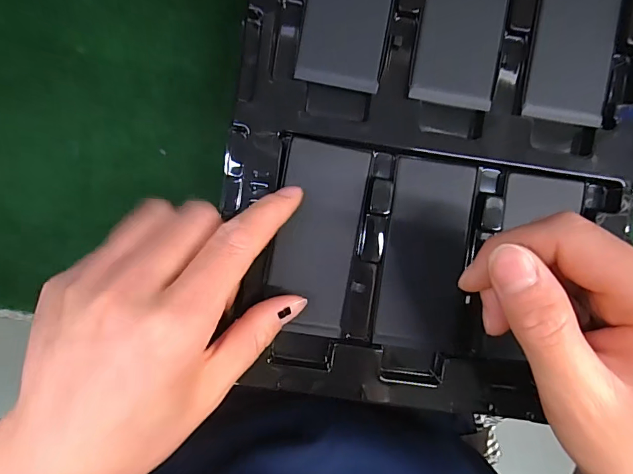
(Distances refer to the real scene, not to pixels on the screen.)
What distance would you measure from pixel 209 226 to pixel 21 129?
0.569ft

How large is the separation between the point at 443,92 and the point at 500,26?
4.5 centimetres

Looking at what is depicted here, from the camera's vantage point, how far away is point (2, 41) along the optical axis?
10.06 inches

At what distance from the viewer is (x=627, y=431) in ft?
0.46

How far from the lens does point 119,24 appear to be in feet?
0.85

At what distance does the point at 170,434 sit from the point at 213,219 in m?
0.09

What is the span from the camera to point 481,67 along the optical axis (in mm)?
217

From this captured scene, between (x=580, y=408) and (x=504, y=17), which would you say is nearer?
(x=580, y=408)

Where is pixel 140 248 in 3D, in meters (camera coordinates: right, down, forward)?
(-0.070, 0.005, 0.167)

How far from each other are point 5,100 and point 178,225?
0.576 feet

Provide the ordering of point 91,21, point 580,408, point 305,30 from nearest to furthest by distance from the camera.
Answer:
point 580,408 → point 305,30 → point 91,21

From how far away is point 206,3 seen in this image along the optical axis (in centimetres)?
25.7

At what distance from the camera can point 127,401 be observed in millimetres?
151

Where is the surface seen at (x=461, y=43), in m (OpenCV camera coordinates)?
(0.075, -0.100, 0.217)

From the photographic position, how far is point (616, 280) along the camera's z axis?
5.34 inches

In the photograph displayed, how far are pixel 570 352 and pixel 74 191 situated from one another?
27.6 cm

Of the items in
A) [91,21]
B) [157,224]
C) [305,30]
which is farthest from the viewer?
[91,21]

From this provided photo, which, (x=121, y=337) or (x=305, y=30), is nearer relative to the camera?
(x=121, y=337)

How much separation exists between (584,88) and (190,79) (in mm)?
229

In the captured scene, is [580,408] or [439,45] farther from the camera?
[439,45]

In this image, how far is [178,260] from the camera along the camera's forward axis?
0.537 feet

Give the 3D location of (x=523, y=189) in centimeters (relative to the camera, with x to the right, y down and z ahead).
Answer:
(11.0, -2.5, 22.3)

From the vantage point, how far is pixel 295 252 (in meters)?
0.22
